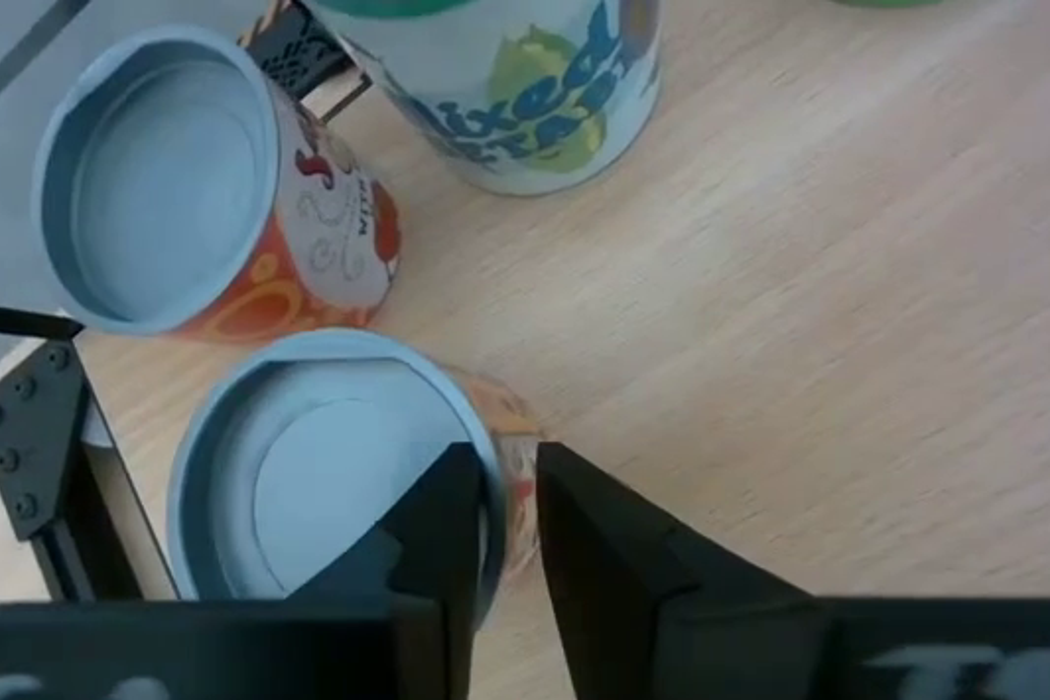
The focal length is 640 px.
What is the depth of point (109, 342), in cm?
20.4
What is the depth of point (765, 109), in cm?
14.7
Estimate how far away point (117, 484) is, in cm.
24.2
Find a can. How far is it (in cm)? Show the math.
Location: (215, 217)
Opposite edges: (208, 337), (227, 40)
Size in pixels = √((227 − 208)² + (337 − 40)²) = 298 px
True size ≈ 5.7 cm
Depth = focal length × true size ÷ size in pixels = 640 × 5.7 ÷ 298 = 12.2 cm
